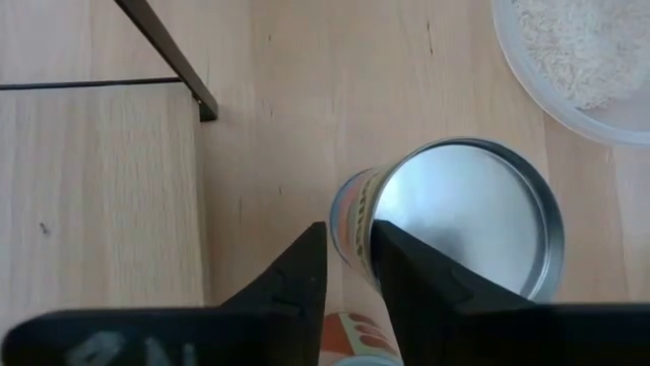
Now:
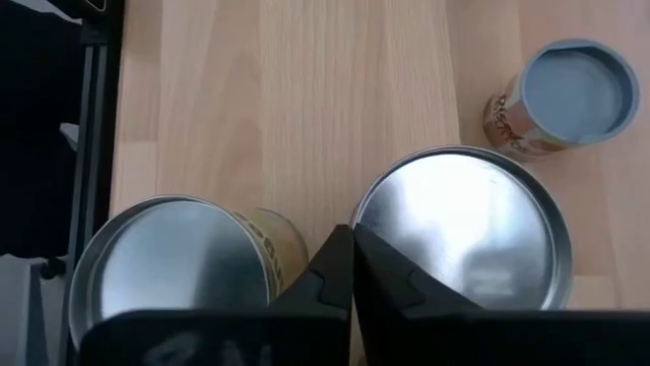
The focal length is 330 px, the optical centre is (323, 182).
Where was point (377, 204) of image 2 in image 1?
moved
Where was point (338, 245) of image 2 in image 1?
on the gripper
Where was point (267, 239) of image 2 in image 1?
moved
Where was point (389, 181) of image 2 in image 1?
moved
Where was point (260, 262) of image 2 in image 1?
moved
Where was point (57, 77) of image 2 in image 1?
out of view
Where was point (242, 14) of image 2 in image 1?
out of view
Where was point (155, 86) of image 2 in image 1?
out of view
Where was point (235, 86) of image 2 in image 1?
out of view
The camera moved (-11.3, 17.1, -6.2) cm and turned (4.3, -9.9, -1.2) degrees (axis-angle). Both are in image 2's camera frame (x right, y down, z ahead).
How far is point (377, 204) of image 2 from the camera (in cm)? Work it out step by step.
In image 1: it moved, so can't triangulate
Estimated depth ~ 12.5 cm
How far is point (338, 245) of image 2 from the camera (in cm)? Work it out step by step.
In image 1: it moves with the camera, so can't triangulate
Estimated depth ~ 8.4 cm
